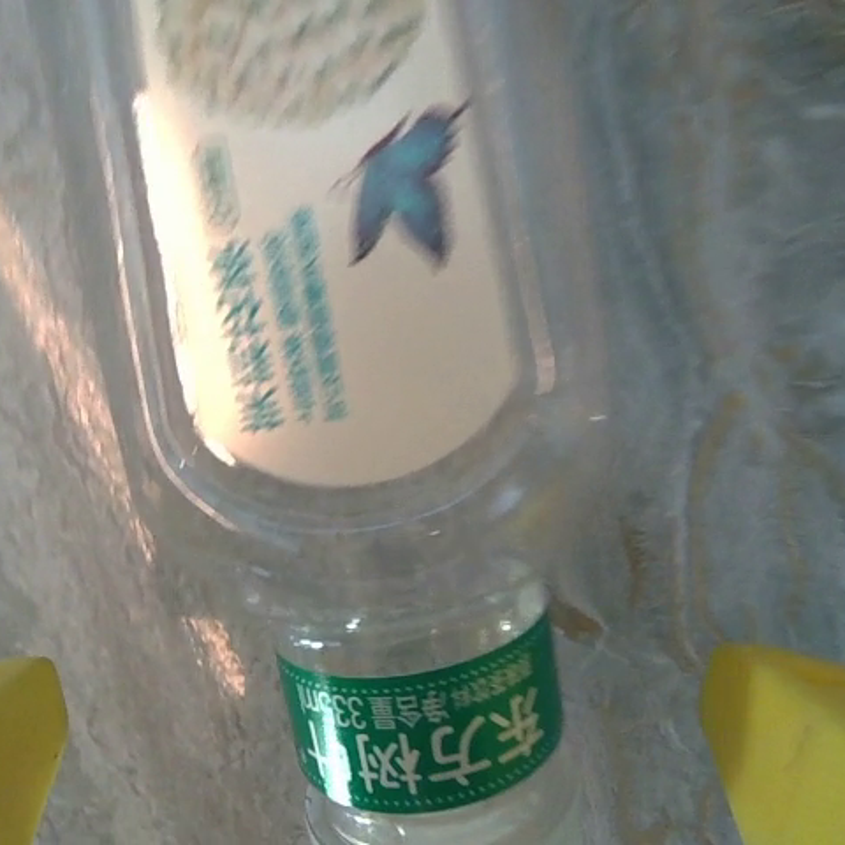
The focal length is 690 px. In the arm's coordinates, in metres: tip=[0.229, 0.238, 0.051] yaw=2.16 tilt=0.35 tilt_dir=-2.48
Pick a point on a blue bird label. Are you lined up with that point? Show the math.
Blue bird label: at (338, 264)
Going straight down, the gripper lands at: (381, 683)
Gap right in the picture ~ -0.002 m
Gap up in the picture ~ 0.052 m
Picture right, in the arm's axes = (cos(yaw), sin(yaw)) = (cos(2.16), sin(2.16)) = (-0.556, 0.831)
Picture up, in the arm's axes = (-sin(yaw), cos(yaw)) = (-0.831, -0.556)
Move = gap right * picture right + gap up * picture up = -0.002 * (-0.556, 0.831) + 0.052 * (-0.831, -0.556) = (-0.042, -0.031) m
New position = tip + move = (0.229, 0.238) + (-0.042, -0.031) = (0.187, 0.207) m
Distance to move = sqrt((-0.042)**2 + (-0.031)**2) = 0.052 m
Lined up (within 0.02 m)? 0.052 >= 0.02, so no
